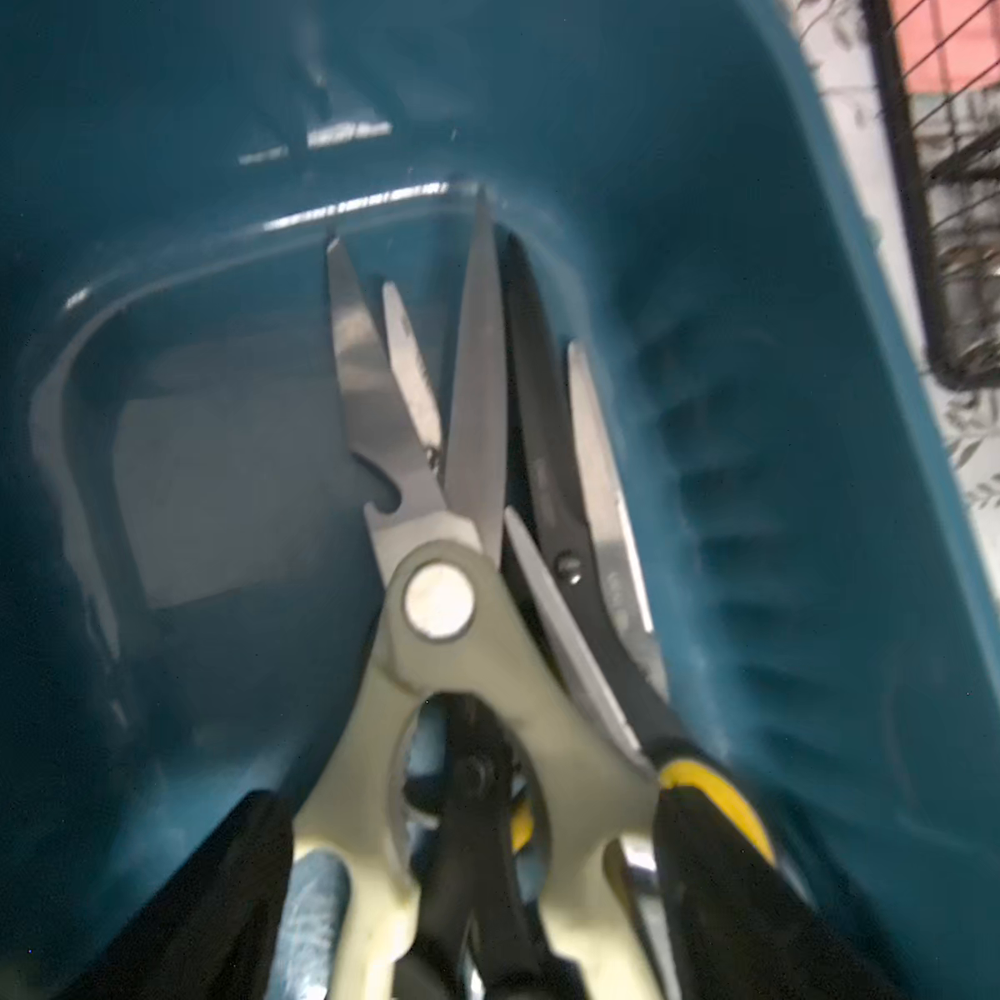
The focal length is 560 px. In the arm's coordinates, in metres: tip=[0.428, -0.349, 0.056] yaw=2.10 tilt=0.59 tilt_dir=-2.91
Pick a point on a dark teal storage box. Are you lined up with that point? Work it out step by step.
Dark teal storage box: pixel (25, 585)
Going straight down, the gripper lands at: (451, 782)
Error right in the image ≈ -0.084 m
Error up in the image ≈ 0.036 m
Image right, in the arm's axes = (cos(yaw), sin(yaw)) = (cos(2.10), sin(2.10)) = (-0.505, 0.863)
Image up, in the arm's axes = (-sin(yaw), cos(yaw)) = (-0.863, -0.505)
Move = error right × image right + error up × image up = -0.084 × (-0.505, 0.863) + 0.036 × (-0.863, -0.505) = (0.011, -0.091) m
New position = tip + move = (0.428, -0.349) + (0.011, -0.091) = (0.439, -0.440) m
Length of the move = √(0.011² + (-0.091)²) = 0.092 m
Lined up (within 0.02 m)? 0.092 ≥ 0.02, so no
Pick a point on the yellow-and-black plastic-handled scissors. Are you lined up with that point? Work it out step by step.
Yellow-and-black plastic-handled scissors: pixel (630, 710)
Going straight down, the gripper lands at: (451, 782)
Error right in the image ≈ 0.035 m
Error up in the image ≈ 0.013 m
Image right, in the arm's axes = (cos(yaw), sin(yaw)) = (cos(2.10), sin(2.10)) = (-0.505, 0.863)
Image up, in the arm's axes = (-sin(yaw), cos(yaw)) = (-0.863, -0.505)
Move = error right × image right + error up × image up = 0.035 × (-0.505, 0.863) + 0.013 × (-0.863, -0.505) = (-0.029, 0.024) m
New position = tip + move = (0.428, -0.349) + (-0.029, 0.024) = (0.399, -0.325) m
Length of the move = √((-0.029)² + 0.024²) = 0.038 m
Lined up (within 0.02 m)? 0.038 ≥ 0.02, so no
